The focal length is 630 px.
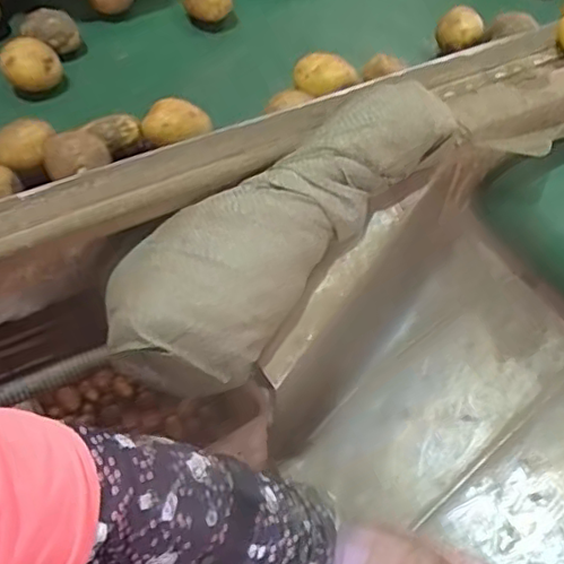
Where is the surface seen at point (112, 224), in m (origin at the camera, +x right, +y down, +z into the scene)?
(-0.112, -0.038, 0.429)

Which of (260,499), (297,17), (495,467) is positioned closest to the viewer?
(260,499)

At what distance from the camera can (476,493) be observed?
19.19 inches

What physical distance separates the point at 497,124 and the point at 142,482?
1.267 ft

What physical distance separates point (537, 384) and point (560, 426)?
38 millimetres

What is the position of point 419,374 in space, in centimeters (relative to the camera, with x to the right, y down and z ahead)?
(12.0, 8.0, 54.3)

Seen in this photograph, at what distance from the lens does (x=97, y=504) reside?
0.31 meters

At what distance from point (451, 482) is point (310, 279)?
0.654ft

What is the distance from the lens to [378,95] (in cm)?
46.9

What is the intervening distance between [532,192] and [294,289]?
235mm

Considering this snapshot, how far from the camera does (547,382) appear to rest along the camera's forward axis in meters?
0.51

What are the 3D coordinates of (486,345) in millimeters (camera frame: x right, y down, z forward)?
(177, 55, 539)

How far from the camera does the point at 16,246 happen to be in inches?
15.97

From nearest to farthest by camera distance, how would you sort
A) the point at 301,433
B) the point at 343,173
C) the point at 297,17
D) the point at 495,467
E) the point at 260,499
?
the point at 260,499
the point at 343,173
the point at 495,467
the point at 301,433
the point at 297,17

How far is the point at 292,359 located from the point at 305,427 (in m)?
0.11

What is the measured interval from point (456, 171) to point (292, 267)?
7.64 inches

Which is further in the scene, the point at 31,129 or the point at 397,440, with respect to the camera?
the point at 397,440

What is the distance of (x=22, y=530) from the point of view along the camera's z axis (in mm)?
266

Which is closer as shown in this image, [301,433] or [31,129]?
[31,129]

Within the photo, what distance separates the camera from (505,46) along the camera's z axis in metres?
0.57

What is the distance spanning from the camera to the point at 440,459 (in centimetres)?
50.7

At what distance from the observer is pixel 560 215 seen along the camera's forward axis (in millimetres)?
504

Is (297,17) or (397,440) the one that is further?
(297,17)
